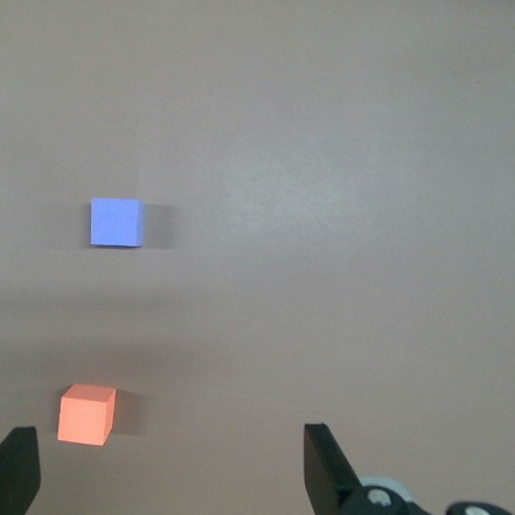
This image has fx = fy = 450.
The blue block, left of the hand or right of it?

left

In the camera's picture, would you move the gripper up or down to point at the blue block?

up

How much approach distance remains between the fingertips and the blue block? Round it.

17 in

